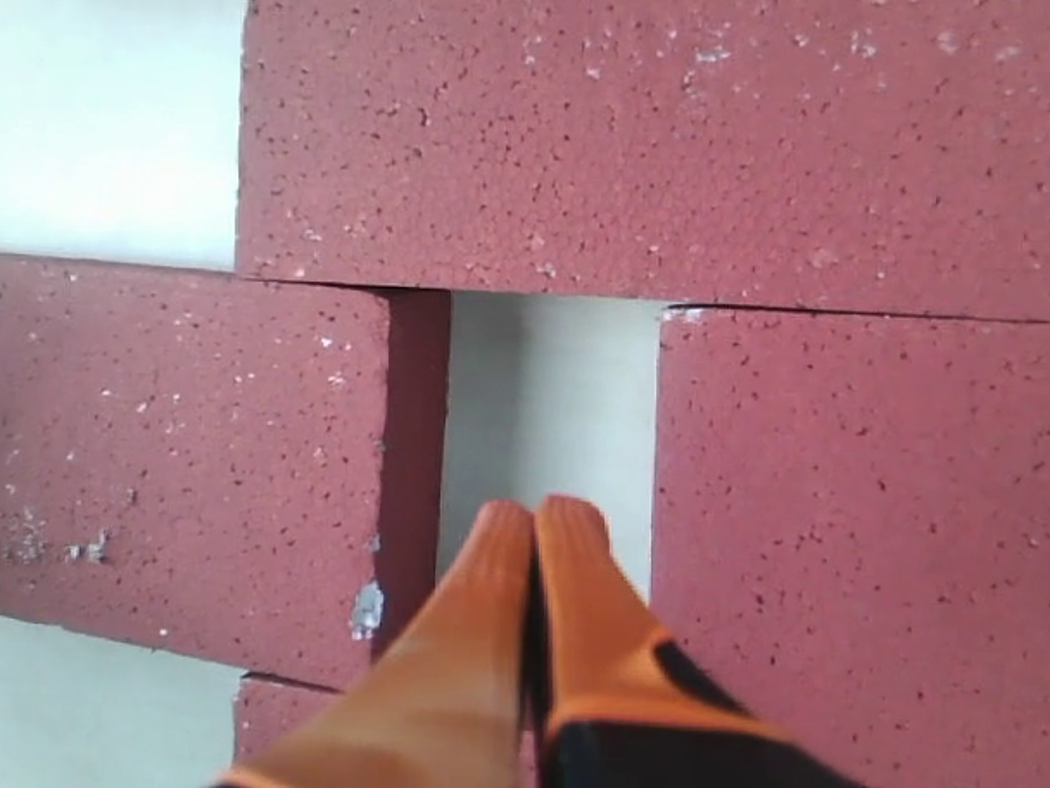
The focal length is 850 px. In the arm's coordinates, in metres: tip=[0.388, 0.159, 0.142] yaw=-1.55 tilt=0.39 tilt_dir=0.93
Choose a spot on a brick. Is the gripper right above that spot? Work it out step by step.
Brick: pixel (216, 446)
Spot straight below the gripper: (660, 409)
Offset right in the image ≈ -0.135 m
Offset up in the image ≈ -0.021 m
Image right, in the arm's axes = (cos(yaw), sin(yaw)) = (cos(-1.55), sin(-1.55)) = (0.021, -1.000)
Image up, in the arm's axes = (-sin(yaw), cos(yaw)) = (1.000, 0.021)
Move = offset right * image right + offset up * image up = -0.135 * (0.021, -1.000) + (-0.021) * (1.000, 0.021) = (-0.024, 0.135) m
Goal = tip + move = (0.388, 0.159) + (-0.024, 0.135) = (0.364, 0.294) m
Distance to move = sqrt((-0.024)^2 + 0.135^2) = 0.137 m
Lined up (within 0.02 m)? 0.137 >= 0.02, so no
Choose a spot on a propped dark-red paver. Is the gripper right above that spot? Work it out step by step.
Propped dark-red paver: pixel (860, 132)
Spot straight below the gripper: (660, 409)
Offset right in the image ≈ 0.046 m
Offset up in the image ≈ 0.072 m
Image right, in the arm's axes = (cos(yaw), sin(yaw)) = (cos(-1.55), sin(-1.55)) = (0.021, -1.000)
Image up, in the arm's axes = (-sin(yaw), cos(yaw)) = (1.000, 0.021)
Move = offset right * image right + offset up * image up = 0.046 * (0.021, -1.000) + 0.072 * (1.000, 0.021) = (0.073, -0.044) m
Goal = tip + move = (0.388, 0.159) + (0.073, -0.044) = (0.461, 0.115) m
Distance to move = sqrt(0.073^2 + (-0.044)^2) = 0.085 m
Lined up (within 0.02 m)? 0.085 >= 0.02, so no
